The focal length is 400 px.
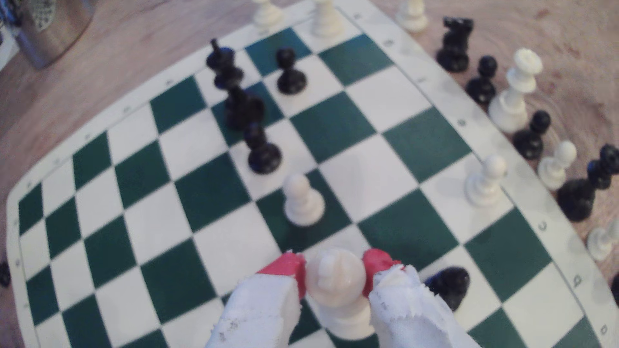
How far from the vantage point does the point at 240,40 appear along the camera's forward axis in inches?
8.98

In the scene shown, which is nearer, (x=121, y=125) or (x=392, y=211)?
(x=392, y=211)

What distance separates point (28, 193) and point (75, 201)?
2.32 inches

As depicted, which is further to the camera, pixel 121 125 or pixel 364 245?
pixel 121 125

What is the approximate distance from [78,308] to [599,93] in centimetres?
31.8

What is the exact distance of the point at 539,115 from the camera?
15.3 cm

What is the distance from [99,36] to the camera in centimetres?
26.9

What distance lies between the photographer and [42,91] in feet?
0.817

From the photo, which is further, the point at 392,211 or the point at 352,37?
the point at 352,37

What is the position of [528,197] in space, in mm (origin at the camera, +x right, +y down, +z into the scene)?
(91, 7, 158)

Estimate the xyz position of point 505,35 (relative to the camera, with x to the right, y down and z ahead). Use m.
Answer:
(0.112, -0.091, 0.207)

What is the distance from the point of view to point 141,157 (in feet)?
0.637

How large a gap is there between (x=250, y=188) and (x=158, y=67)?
120 millimetres

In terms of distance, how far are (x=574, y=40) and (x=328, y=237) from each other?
0.212 m

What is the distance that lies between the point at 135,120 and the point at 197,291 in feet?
0.372

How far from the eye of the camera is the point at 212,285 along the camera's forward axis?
0.517ft

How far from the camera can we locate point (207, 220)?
0.564 ft

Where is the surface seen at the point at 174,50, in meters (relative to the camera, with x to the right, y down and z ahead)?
(-0.100, -0.088, 0.235)

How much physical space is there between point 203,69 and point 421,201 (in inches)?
5.80

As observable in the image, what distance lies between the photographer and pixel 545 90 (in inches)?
7.15

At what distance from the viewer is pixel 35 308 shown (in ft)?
0.511
